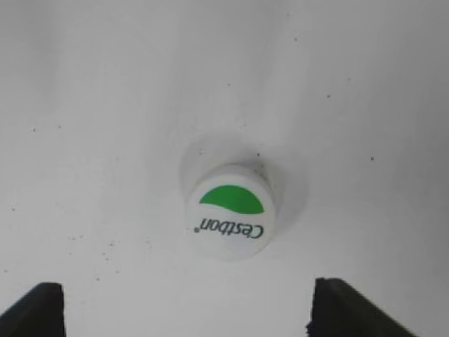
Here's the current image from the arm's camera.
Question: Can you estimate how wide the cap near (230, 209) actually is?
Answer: 1 in

